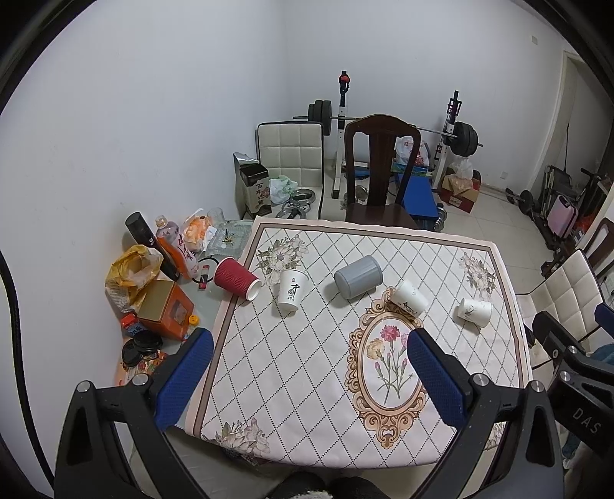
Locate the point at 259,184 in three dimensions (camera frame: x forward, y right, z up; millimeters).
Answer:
(1127, -246, 381)

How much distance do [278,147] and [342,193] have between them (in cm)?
92.8

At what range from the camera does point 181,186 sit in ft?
2.342

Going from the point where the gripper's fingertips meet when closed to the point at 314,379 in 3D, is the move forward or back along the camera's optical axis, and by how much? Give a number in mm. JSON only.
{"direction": "forward", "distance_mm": 345}

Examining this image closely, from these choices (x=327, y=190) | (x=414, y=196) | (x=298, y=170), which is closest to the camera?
(x=298, y=170)

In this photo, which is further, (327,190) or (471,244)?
(327,190)

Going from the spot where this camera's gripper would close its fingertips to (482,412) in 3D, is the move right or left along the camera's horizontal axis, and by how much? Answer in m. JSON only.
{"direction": "right", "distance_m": 0.060}

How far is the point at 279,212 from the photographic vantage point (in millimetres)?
1287

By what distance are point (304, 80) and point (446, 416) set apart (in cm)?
235.6

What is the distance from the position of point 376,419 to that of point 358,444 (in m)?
0.068

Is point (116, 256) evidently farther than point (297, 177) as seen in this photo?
No

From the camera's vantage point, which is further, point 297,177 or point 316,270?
point 297,177

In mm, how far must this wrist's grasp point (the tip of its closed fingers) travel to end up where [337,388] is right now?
415

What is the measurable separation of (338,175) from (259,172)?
135.0 cm

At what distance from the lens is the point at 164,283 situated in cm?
50.9

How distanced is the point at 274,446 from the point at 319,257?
0.519 meters

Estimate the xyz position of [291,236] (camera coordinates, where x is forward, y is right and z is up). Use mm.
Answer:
(752, -57, 75)

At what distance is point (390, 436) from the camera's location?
1.234 ft

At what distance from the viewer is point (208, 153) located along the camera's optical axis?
0.841 m

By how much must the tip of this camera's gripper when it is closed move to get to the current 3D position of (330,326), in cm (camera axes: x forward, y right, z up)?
(42.6, 5.2, -12.6)

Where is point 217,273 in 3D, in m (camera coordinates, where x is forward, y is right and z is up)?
(0.579, -0.237, -0.035)

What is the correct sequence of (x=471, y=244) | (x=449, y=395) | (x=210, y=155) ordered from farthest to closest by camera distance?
(x=210, y=155) → (x=471, y=244) → (x=449, y=395)

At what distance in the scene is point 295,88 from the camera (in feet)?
5.787

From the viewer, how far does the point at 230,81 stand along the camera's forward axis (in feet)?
2.716

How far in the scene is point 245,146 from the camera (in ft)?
3.828

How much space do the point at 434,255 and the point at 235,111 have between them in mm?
1094

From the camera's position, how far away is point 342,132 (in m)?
1.922
